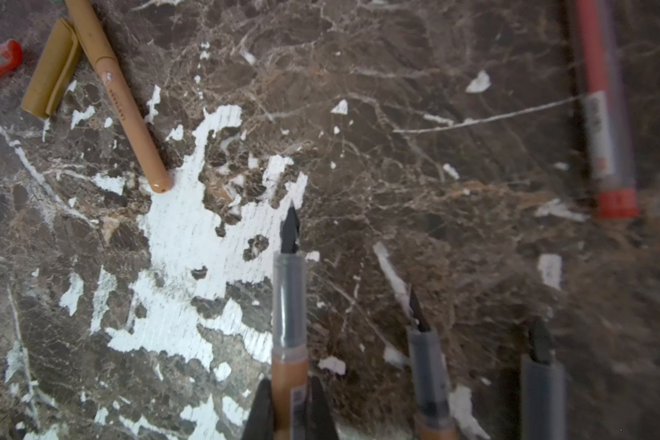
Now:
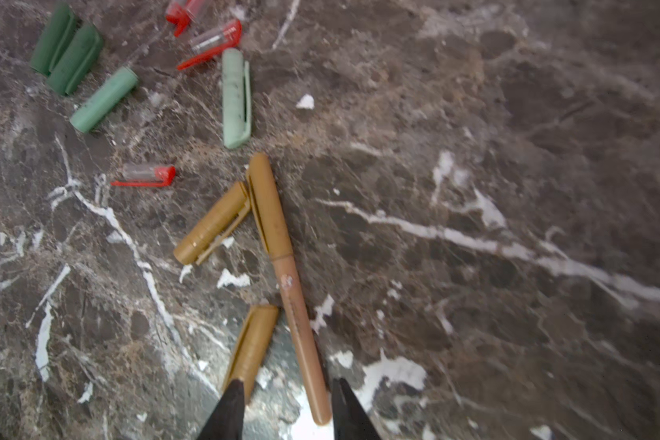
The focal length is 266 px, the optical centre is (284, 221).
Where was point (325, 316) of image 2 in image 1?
[156, 105]
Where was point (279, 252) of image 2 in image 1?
[97, 55]
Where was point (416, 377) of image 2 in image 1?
[233, 116]
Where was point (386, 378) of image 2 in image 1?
[210, 131]
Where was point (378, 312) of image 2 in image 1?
[196, 77]
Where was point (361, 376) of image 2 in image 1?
[192, 140]
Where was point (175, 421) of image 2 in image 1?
[60, 261]
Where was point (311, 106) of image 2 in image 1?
out of view
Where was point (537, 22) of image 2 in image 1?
out of view
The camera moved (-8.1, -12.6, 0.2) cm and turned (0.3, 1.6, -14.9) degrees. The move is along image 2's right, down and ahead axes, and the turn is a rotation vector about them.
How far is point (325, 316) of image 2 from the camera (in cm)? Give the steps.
Same point in image 1: (156, 105)
Lens distortion: small, but non-square pixels can throw off triangulation
Depth by eye ≈ 14.5 cm
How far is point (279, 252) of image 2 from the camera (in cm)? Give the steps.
Same point in image 1: (97, 55)
Lens distortion: small, but non-square pixels can throw off triangulation
Depth by eye ≈ 14.4 cm
